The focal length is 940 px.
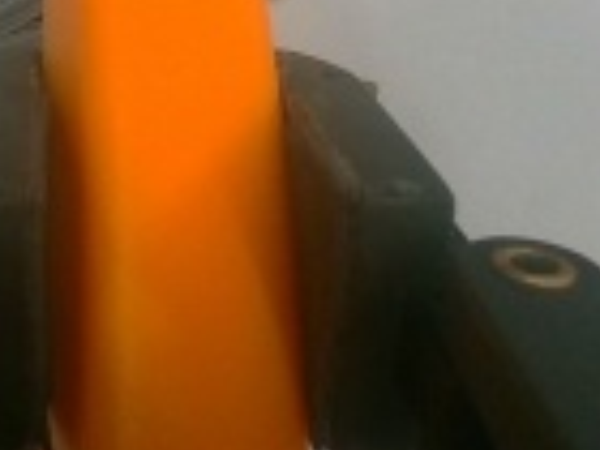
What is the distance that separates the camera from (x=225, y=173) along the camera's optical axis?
0.088 metres

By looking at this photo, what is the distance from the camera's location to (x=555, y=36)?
0.599 ft

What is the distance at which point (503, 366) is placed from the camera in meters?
0.069

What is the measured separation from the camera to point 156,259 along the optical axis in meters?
0.084

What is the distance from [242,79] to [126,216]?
0.058ft

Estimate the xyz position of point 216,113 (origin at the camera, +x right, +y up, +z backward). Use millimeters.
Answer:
(-8, 11, -89)

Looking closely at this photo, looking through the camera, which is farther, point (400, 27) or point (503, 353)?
point (400, 27)

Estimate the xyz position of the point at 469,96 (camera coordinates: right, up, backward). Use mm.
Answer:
(29, 23, -174)

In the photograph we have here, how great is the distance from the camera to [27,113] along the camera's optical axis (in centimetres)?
8.7

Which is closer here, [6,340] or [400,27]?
[6,340]

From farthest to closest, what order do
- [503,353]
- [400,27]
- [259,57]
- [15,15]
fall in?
[400,27] > [15,15] > [259,57] > [503,353]

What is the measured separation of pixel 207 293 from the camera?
0.086 metres

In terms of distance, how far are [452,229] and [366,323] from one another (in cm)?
1.0

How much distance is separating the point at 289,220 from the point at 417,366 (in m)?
0.017

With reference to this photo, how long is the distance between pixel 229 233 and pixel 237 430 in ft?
0.057

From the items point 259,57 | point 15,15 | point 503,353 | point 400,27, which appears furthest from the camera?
point 400,27

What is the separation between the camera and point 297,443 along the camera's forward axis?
0.086 meters

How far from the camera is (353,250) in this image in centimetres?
7.9

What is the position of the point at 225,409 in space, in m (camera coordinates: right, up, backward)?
(-0.007, -0.016, -0.084)

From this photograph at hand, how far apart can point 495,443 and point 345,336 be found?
0.051 ft

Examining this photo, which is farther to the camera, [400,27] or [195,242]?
[400,27]

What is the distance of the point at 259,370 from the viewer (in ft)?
0.282
